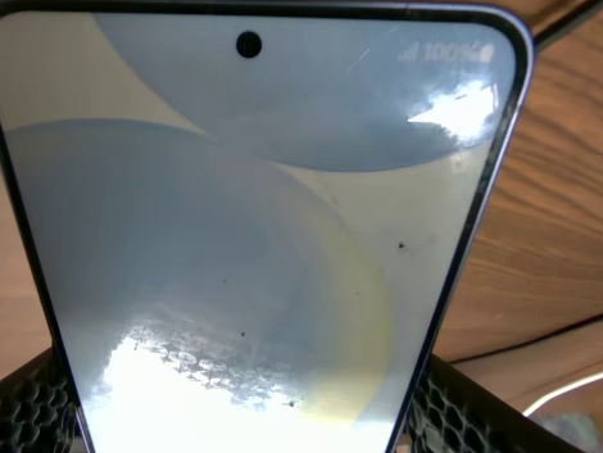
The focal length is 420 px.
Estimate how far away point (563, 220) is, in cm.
20.0
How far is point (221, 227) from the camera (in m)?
0.069
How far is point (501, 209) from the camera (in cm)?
18.7
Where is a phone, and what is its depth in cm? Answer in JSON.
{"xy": [250, 145], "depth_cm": 6.3}
